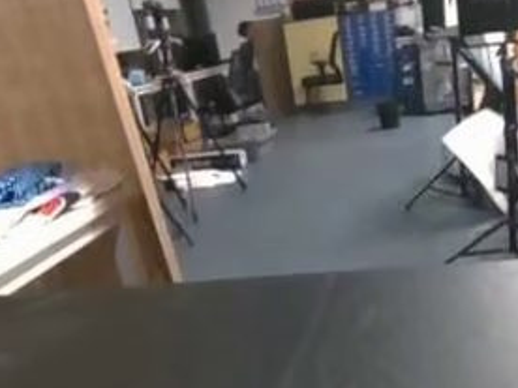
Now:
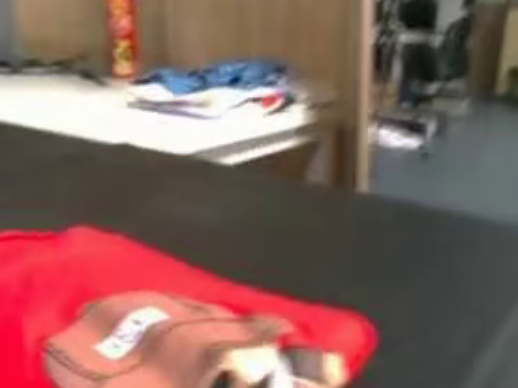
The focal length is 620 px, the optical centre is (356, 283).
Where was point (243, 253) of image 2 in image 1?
out of view
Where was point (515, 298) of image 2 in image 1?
[268, 360]
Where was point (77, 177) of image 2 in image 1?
out of view
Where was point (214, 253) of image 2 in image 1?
out of view
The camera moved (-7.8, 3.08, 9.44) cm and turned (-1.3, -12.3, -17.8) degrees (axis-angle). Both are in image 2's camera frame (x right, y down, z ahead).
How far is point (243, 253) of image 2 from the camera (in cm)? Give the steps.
Same point in image 1: out of view, so can't triangulate
Depth by eye ≈ 44.4 cm
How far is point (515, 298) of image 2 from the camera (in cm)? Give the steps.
Same point in image 1: (268, 360)
Lens distortion: small
Without the rotation = (268, 360) rotated by (1.3, 12.3, 17.8) degrees = (383, 335)
Parallax in x = 383 - 515 = -132 px
Pixels from centre = 383 - 356 = 27 px
Depth = (focal length * move right - pixels from centre * move ahead) / parallax = (620 * (-7.8) - 27 * 9.44) / (-132) = (-4836 - 254.88) / (-132) = -5090.88 / (-132) = 38.6 cm
